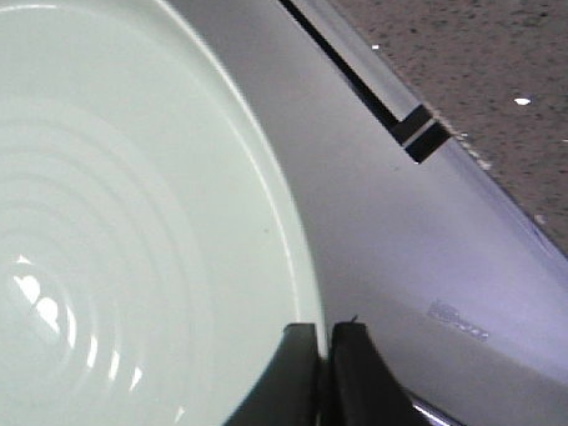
the spot at 237,101 vs the spot at 89,8 closest: the spot at 237,101
point-to-point distance the spot at 116,31–the spot at 174,360: 7.9 cm
the spot at 563,246-the spot at 116,31 closer to camera: the spot at 116,31
lens-to-spot at 271,158 distance: 13.1 cm
front-most of the spot at 559,209, the spot at 174,360: the spot at 174,360
